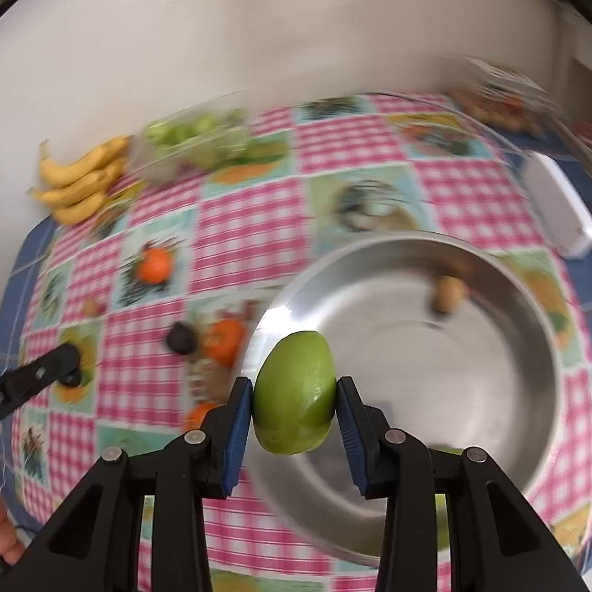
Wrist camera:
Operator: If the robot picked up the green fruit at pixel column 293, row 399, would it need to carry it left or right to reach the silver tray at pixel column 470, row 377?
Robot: right
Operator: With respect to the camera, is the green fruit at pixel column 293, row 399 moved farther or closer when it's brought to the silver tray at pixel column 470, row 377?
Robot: farther
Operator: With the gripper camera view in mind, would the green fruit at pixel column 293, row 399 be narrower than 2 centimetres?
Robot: no
